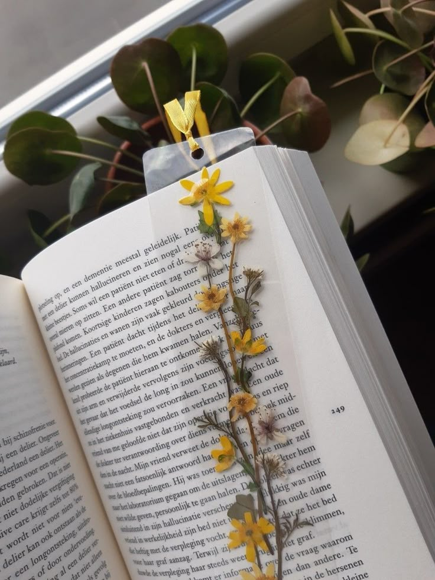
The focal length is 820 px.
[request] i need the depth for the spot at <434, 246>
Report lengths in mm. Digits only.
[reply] 488
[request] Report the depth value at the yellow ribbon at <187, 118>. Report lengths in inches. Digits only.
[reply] 15.3
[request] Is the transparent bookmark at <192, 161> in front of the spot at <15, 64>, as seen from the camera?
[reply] Yes
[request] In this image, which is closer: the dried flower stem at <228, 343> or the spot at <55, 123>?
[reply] dried flower stem at <228, 343>
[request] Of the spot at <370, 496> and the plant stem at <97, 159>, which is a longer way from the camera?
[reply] plant stem at <97, 159>
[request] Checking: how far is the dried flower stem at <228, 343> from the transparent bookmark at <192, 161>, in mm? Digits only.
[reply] 88
